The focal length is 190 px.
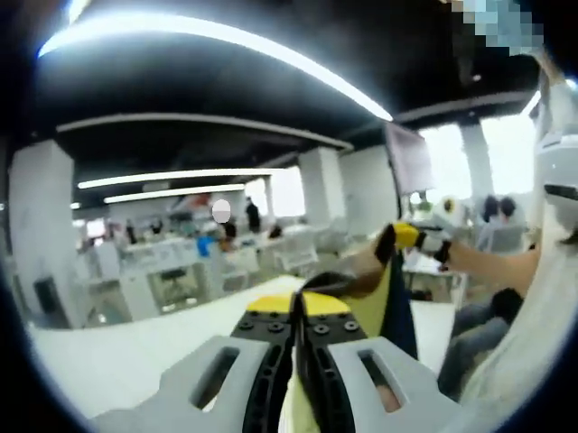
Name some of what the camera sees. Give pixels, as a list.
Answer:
- garment [384, 302]
- white table [135, 347]

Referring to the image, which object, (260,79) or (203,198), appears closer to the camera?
(260,79)

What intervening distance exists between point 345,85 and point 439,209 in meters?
2.105

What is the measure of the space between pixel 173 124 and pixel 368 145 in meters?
4.720

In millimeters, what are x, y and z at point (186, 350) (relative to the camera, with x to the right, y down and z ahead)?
(-459, 582, 539)

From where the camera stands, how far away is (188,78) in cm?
166.1

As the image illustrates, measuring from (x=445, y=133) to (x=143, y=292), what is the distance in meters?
6.341

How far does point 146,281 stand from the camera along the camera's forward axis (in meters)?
1.611

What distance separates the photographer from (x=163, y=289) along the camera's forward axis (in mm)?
2576

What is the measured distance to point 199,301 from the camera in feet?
8.180

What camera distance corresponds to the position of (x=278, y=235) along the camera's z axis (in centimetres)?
329.5

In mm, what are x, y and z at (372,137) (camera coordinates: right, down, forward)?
(2103, -2032, 4774)

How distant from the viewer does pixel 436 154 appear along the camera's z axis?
3614mm

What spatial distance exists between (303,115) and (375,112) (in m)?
1.406

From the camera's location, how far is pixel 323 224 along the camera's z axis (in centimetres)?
467.7

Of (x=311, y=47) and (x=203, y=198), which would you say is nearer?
(x=311, y=47)

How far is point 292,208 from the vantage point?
21.578ft

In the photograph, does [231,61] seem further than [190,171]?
No
